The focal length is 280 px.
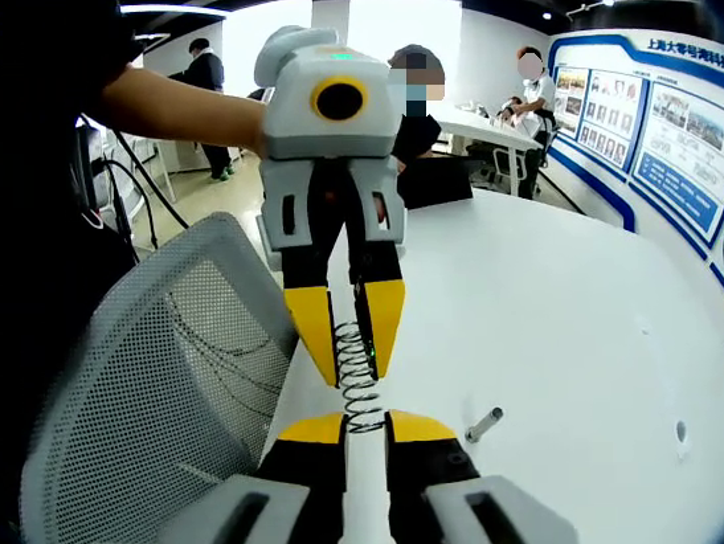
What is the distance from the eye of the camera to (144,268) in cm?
18.1

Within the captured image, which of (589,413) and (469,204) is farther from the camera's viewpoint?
(469,204)

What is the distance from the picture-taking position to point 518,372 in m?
0.274

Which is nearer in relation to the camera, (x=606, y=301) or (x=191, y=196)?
(x=606, y=301)

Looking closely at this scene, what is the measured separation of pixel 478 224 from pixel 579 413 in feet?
1.355

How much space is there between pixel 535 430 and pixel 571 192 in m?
3.702

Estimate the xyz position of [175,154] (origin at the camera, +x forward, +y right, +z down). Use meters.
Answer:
(2.904, -2.515, -1.606)

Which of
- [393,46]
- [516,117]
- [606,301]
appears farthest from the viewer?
[393,46]

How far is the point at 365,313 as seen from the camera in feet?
0.459

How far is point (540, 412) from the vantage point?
231mm

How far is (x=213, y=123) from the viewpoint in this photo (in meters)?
0.211

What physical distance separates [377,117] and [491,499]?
16.3 cm

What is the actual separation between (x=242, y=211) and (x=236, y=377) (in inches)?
85.60

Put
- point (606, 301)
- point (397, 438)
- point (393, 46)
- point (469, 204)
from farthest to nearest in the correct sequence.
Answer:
point (393, 46) → point (469, 204) → point (606, 301) → point (397, 438)

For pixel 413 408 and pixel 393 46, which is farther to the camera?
pixel 393 46

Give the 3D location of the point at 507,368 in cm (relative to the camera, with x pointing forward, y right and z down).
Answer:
(27.9, 16.9, 11.1)

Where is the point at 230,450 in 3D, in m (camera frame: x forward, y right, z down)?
(0.216, -0.133, 0.178)

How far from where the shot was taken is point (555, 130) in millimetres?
1914

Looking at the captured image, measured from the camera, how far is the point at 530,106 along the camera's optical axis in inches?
70.57

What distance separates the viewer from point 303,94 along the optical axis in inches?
4.45

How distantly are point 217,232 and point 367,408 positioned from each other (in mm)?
223

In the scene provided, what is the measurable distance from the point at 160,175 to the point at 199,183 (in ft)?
3.126

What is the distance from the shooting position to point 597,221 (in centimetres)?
64.3
